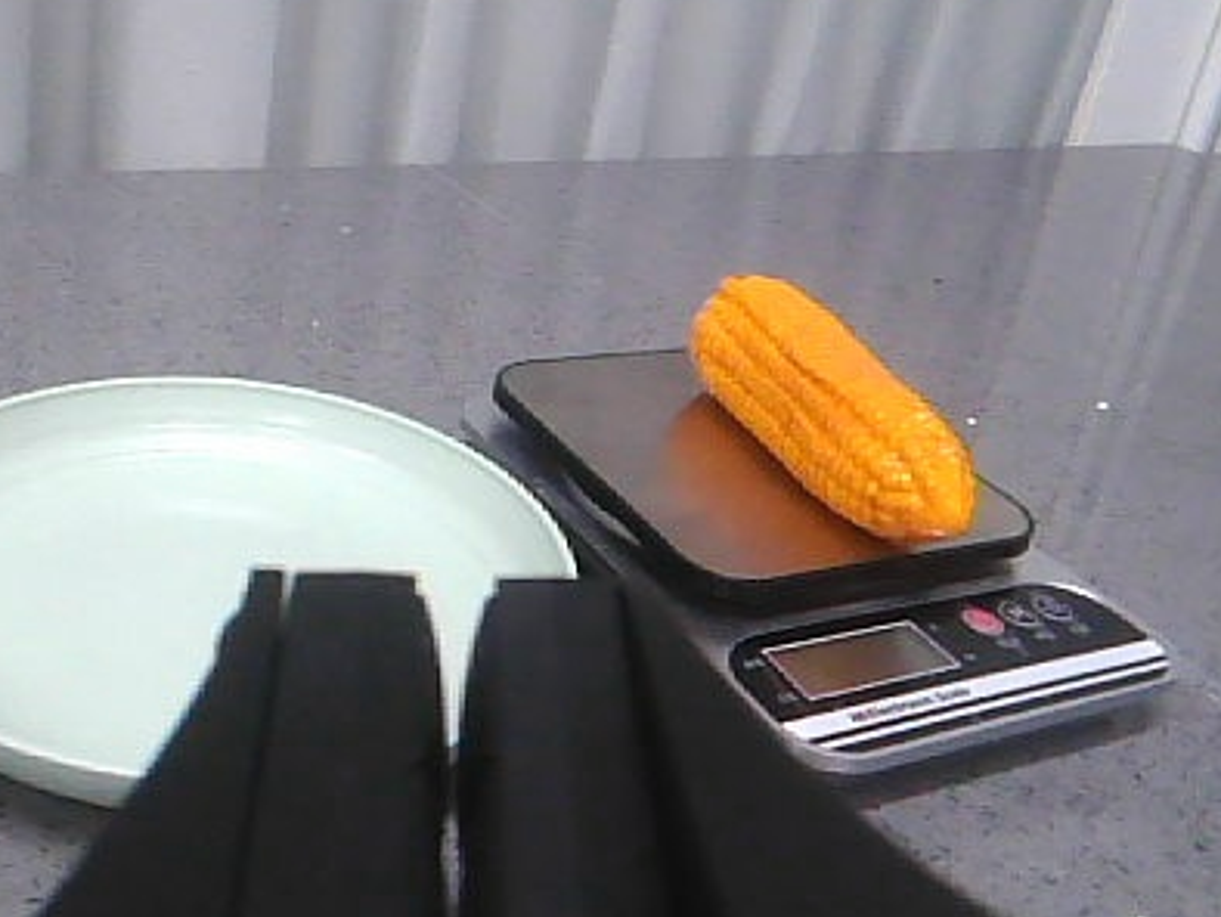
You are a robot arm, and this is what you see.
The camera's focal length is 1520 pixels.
would the corn located at <875, 453> be more than 3 centimetres across
Return a boolean.
Answer:
True
